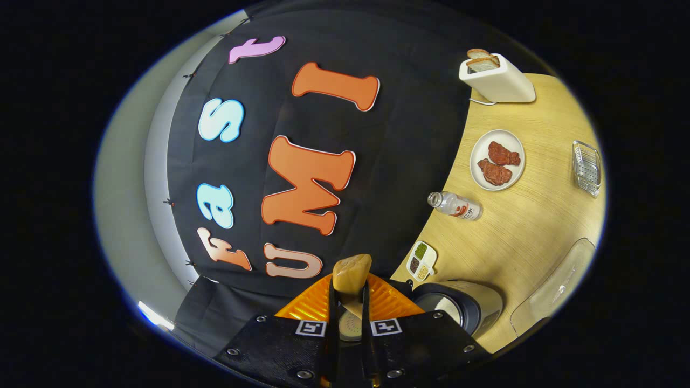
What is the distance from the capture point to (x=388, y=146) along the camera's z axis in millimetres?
577

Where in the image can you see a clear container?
(554, 288)

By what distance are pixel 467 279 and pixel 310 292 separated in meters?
0.515

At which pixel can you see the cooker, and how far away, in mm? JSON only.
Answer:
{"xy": [457, 307], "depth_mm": 218}

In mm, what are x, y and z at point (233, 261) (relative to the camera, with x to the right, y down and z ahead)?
(-623, 398, 743)

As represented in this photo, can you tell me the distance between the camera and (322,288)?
0.106 meters

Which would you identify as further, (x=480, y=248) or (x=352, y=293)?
(x=480, y=248)

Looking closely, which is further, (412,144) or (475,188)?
(412,144)

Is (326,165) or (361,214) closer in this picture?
(326,165)

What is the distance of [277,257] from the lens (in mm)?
738

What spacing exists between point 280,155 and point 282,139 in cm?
6.5

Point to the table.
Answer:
(528, 231)

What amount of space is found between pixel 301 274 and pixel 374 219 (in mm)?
529

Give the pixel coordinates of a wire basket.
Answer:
(586,167)

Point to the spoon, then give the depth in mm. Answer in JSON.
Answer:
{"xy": [351, 272], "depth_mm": 105}

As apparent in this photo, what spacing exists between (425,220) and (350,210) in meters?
0.345

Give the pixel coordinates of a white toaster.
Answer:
(496, 78)

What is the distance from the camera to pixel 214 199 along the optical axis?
601mm

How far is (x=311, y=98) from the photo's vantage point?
19.31 inches

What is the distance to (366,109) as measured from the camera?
1.702ft

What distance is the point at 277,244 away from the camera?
0.704 m

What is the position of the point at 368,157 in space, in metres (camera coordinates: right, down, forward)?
(0.077, -0.161, 0.588)

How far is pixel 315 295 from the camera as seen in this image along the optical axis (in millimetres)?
96
